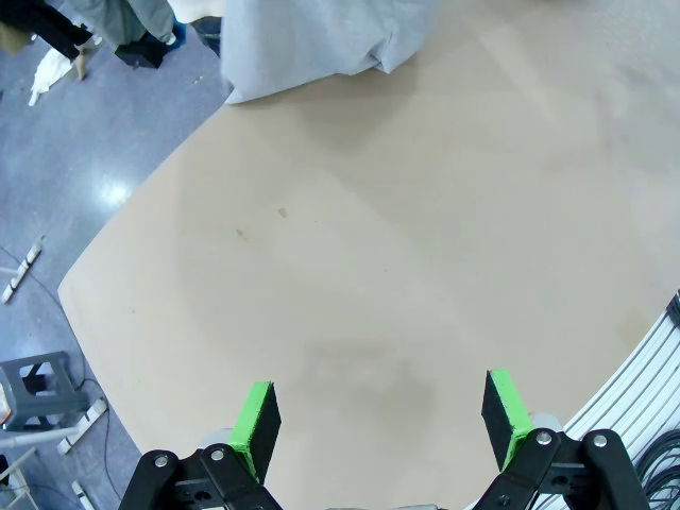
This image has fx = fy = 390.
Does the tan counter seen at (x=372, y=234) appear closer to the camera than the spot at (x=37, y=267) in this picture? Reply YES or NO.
YES

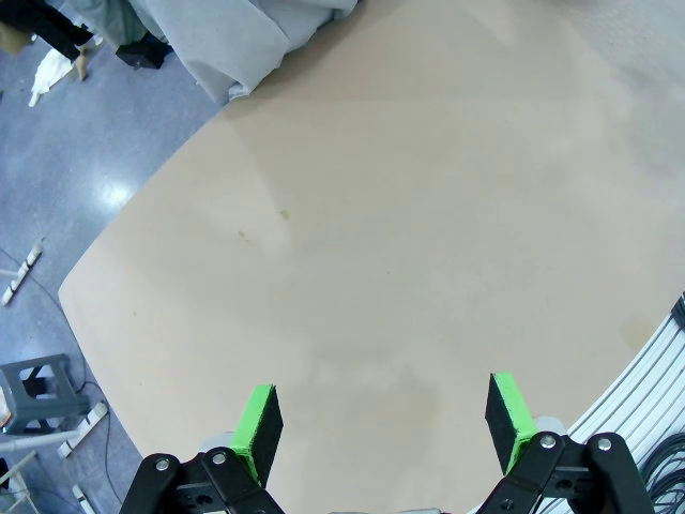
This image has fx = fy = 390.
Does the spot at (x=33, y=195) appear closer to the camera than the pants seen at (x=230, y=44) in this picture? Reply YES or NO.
NO

